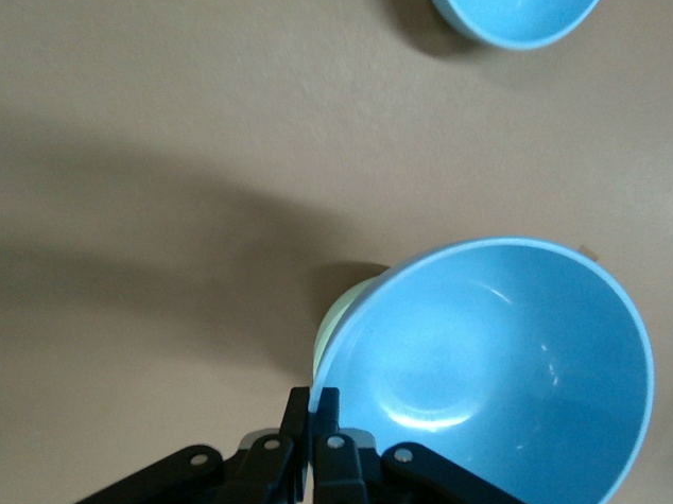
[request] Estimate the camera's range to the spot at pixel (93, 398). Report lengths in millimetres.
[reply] 317 mm
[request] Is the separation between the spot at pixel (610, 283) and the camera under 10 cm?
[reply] no
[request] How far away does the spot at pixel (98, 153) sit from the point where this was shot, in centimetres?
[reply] 26.5 cm
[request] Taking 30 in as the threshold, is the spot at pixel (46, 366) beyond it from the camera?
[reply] no
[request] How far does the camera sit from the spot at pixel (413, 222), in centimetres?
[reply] 33.7 cm
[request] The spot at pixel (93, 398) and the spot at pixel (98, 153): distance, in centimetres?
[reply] 18.7 cm
